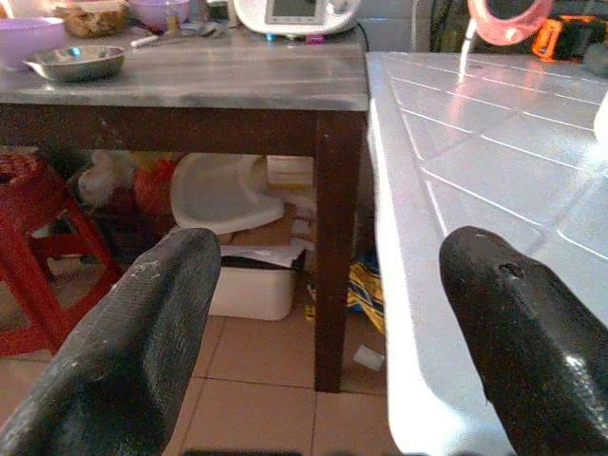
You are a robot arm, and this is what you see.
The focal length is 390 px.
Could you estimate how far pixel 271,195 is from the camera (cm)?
105.9 centimetres.

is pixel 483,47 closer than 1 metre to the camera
Yes.

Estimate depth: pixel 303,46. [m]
0.764 metres.

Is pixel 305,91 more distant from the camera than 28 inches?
No.

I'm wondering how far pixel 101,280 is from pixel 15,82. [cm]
60.8 centimetres.

